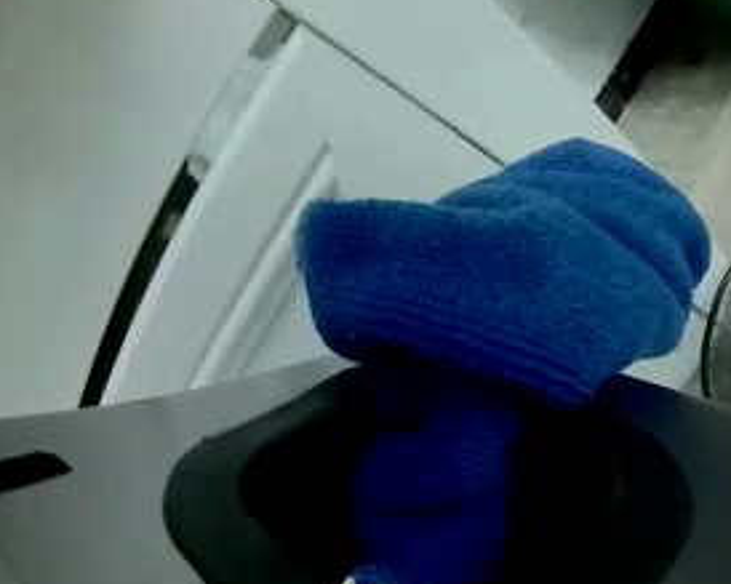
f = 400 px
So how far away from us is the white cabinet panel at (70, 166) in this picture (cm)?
14.2
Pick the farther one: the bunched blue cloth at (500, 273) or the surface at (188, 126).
surface at (188, 126)
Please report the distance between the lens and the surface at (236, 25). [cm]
12.2
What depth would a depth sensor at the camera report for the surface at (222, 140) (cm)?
14.7
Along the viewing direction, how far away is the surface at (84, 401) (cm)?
21.5
